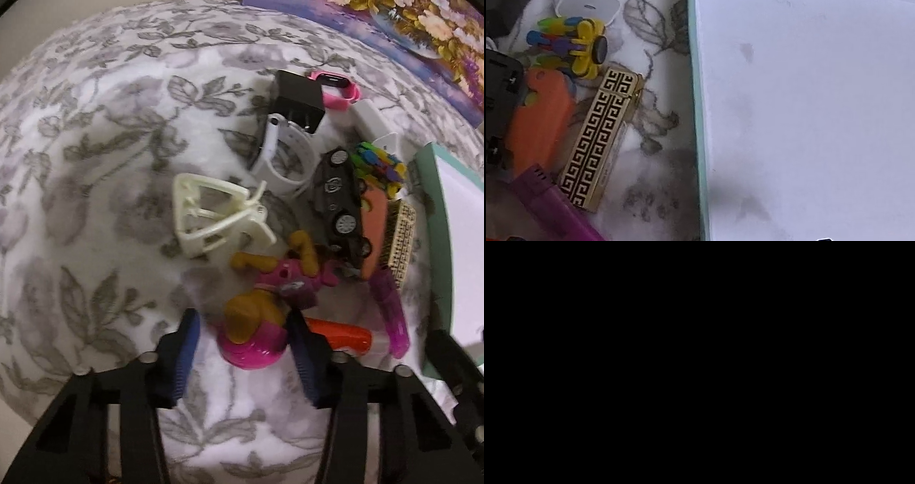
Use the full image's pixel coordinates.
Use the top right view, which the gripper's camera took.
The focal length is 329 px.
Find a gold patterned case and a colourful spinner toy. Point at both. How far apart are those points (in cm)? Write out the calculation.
Gold patterned case: at (601, 135), depth ≈ 16.7 cm
Colourful spinner toy: at (576, 45), depth ≈ 16.6 cm
Offset across the image ≈ 5.0 cm
Depth offset = 16.7 - 16.6 = 0.1 cm
Total distance = √(offset across the image² + depth offset²) = √(5.0² + 0.1²) = 5.0 cm
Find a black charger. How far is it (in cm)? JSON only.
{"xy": [495, 2], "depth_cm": 18.5}
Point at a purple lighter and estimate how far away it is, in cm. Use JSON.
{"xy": [576, 237], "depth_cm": 14.7}
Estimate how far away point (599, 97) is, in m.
0.17
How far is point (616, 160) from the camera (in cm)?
17.8
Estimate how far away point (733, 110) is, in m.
0.18
